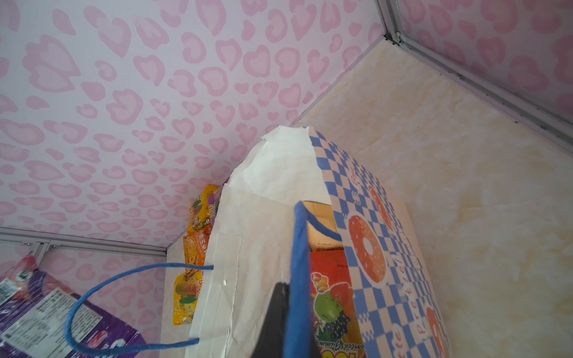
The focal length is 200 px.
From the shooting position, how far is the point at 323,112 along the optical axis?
0.563 meters

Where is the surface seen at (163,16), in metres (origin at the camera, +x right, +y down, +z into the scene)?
(-0.245, -0.309, 0.402)

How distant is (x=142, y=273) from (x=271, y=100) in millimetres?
882

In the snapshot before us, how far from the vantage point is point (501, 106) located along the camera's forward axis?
0.327 m

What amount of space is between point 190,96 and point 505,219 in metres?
0.657

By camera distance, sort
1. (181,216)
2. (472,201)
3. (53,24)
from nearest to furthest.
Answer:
(472,201), (53,24), (181,216)

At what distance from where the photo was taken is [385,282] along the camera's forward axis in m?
0.126

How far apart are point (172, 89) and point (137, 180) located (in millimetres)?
337

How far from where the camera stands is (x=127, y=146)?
1.876 feet

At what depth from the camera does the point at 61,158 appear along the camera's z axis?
0.547m

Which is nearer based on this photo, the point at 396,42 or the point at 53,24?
the point at 53,24

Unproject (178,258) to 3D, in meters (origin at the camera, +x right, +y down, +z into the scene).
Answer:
(-0.445, 0.309, 0.838)

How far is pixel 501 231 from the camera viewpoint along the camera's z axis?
0.274m

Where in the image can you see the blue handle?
(297, 248)

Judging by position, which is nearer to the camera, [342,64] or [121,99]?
[121,99]

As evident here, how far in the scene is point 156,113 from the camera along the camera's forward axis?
53.0 centimetres

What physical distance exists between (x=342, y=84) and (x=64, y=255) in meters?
1.099

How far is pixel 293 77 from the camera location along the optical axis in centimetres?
55.7
